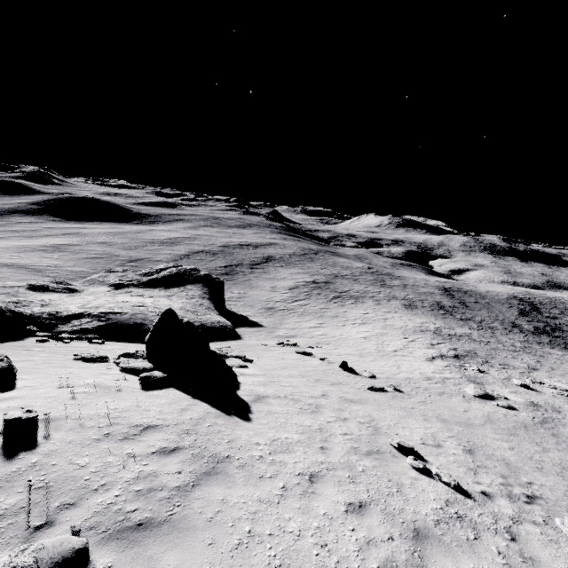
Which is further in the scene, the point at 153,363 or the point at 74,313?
the point at 74,313

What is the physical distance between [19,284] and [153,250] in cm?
4314

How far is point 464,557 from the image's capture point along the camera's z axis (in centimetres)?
497

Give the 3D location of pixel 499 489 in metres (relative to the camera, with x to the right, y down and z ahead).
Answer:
(5.70, 5.44, 7.52)

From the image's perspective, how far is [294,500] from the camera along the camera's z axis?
5539 millimetres

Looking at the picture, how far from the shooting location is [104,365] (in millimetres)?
12469

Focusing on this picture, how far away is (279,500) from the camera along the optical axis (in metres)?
5.46

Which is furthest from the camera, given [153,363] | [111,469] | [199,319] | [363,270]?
[363,270]

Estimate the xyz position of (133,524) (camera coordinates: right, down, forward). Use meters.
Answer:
(-2.30, 3.68, 4.35)

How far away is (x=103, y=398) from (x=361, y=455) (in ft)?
24.5

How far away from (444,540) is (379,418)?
5.48 m

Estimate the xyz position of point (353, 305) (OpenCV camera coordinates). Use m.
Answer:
(11.31, 3.53, 46.09)

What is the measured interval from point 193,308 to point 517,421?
87.1 ft

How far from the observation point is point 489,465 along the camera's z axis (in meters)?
8.70

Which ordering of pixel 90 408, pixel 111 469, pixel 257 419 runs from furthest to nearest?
pixel 257 419
pixel 90 408
pixel 111 469

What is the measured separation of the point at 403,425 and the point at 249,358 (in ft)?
30.2

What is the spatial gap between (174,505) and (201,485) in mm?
666

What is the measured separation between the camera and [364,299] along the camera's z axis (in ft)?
165

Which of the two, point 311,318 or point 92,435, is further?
point 311,318

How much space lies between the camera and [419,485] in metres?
6.90

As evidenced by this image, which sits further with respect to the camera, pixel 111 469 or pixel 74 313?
pixel 74 313

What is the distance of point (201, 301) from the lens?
3300 cm

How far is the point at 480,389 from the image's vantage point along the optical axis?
16562 mm
